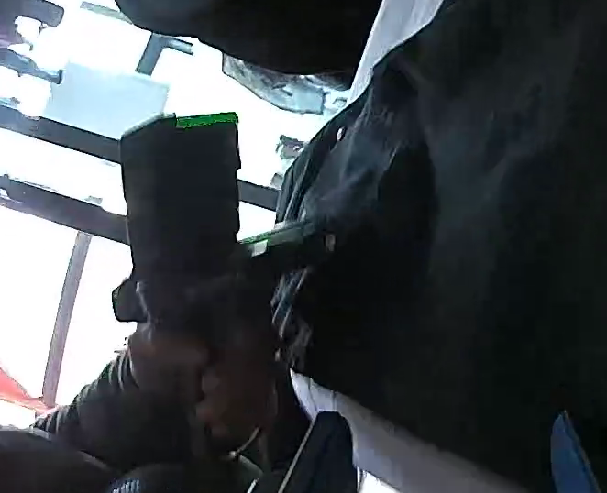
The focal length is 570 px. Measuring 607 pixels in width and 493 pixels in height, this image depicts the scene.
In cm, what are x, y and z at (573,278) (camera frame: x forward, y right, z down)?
(14.3, 7.4, 0.8)

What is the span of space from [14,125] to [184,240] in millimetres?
1338

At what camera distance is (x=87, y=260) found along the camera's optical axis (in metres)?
2.486

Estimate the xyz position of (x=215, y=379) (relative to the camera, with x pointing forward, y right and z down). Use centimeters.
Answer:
(36.5, -6.1, 8.6)

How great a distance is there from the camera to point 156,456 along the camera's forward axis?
0.424m

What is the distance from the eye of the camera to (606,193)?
13.8 cm

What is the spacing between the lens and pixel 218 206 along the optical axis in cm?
31.3

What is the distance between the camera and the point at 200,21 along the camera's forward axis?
1.245 meters

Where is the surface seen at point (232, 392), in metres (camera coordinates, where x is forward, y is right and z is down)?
(0.368, -0.050, 0.095)

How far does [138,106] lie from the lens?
8.206 ft

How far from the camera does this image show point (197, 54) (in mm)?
2703

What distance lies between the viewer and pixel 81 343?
2467mm

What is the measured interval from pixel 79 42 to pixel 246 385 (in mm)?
2630

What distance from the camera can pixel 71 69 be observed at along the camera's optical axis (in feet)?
7.631
